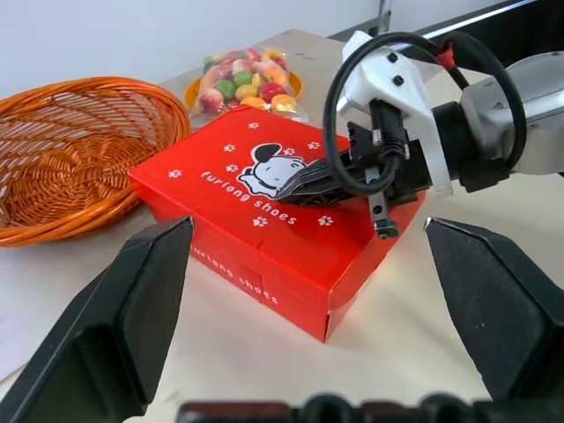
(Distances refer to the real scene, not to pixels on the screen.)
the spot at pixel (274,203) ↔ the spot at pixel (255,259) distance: 4.5cm.
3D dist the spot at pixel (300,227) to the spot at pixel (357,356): 9.6cm.
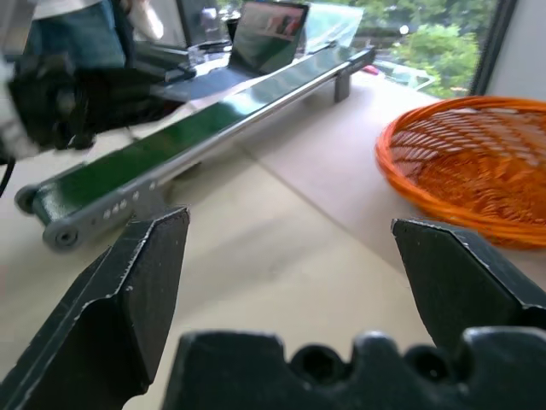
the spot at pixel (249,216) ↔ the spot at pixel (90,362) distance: 35.5cm.
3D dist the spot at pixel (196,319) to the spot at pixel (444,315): 26.3cm.
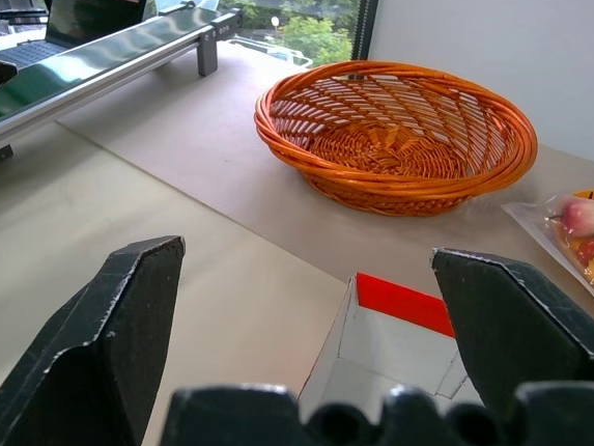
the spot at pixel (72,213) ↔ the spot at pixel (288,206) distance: 19.1cm.
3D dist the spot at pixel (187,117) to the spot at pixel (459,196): 33.6cm.
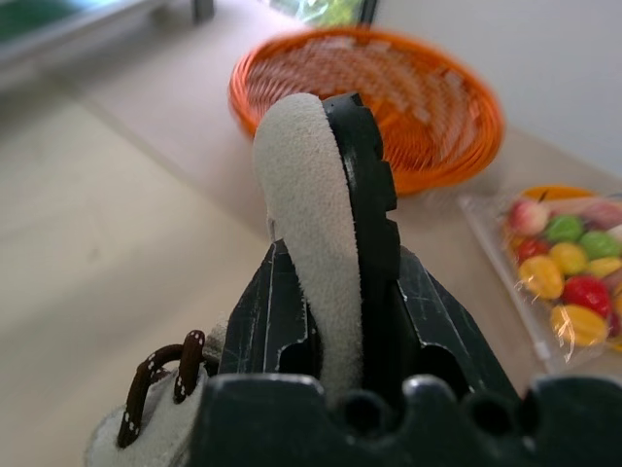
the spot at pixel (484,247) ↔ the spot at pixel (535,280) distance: 5.0cm.
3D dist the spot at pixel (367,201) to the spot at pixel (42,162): 40.3cm.
